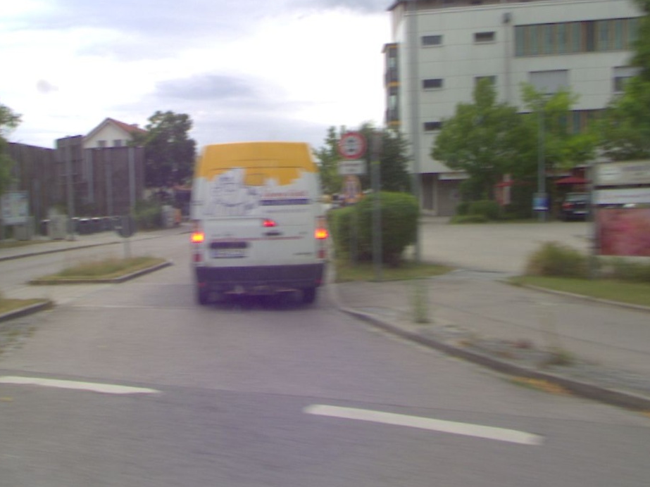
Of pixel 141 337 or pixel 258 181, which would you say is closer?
pixel 141 337

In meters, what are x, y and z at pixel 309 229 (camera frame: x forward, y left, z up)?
(10.25, 0.26, 0.21)

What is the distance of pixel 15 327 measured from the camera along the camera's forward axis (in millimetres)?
8314

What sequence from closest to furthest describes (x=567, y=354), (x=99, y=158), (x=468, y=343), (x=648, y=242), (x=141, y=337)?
(x=567, y=354) → (x=468, y=343) → (x=141, y=337) → (x=648, y=242) → (x=99, y=158)

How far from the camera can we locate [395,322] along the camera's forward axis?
8623 millimetres

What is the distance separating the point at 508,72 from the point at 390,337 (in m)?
43.6

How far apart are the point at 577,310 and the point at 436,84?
152 ft

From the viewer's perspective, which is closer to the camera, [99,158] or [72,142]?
[72,142]

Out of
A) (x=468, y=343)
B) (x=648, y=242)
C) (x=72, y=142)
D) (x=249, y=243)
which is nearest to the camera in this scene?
(x=468, y=343)

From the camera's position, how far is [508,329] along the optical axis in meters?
7.96

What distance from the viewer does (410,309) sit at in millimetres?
9659

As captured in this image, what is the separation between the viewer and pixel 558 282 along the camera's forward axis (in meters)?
11.5

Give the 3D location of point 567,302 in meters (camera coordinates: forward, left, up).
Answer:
(9.82, -3.16, -0.75)

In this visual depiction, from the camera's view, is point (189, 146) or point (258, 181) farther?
point (189, 146)

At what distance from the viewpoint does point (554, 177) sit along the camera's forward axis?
139ft

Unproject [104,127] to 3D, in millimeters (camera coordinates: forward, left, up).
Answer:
(69447, 23024, 11718)

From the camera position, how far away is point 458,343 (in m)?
7.36

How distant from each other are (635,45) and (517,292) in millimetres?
3721

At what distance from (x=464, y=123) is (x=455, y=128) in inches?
25.0

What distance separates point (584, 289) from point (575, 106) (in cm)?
4125

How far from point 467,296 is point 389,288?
6.18 feet

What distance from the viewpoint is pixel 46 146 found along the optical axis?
140 feet

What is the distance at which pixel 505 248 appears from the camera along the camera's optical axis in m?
21.8
